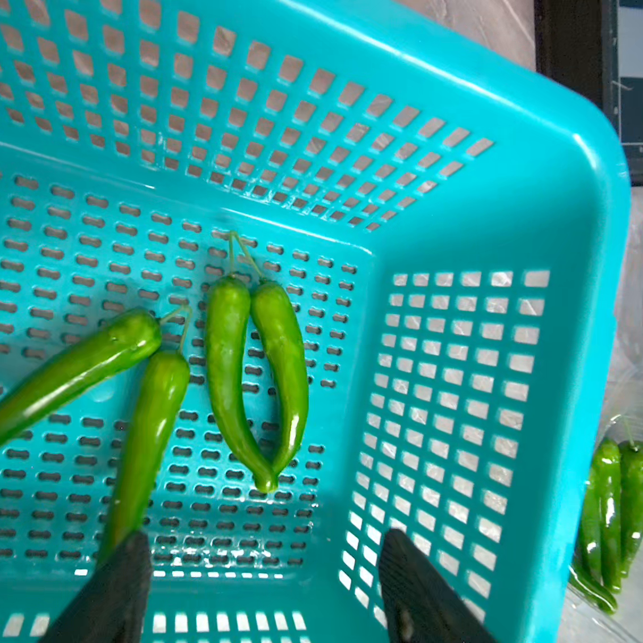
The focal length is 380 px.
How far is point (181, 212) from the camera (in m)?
0.194
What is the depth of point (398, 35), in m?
0.105
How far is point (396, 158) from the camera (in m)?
0.149
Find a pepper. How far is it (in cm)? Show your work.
Location: (126, 341)
Endpoints: (22, 382), (45, 416)
Span in pixels = sqrt((45 - 22)^2 + (416 - 382)^2) = 41 px
Actual span: about 1.7 cm
Depth = focal length * actual span / span in pixels = 380 * 1.7 / 41 = 15.8 cm
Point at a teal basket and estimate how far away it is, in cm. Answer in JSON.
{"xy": [5, 166], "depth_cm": 17.2}
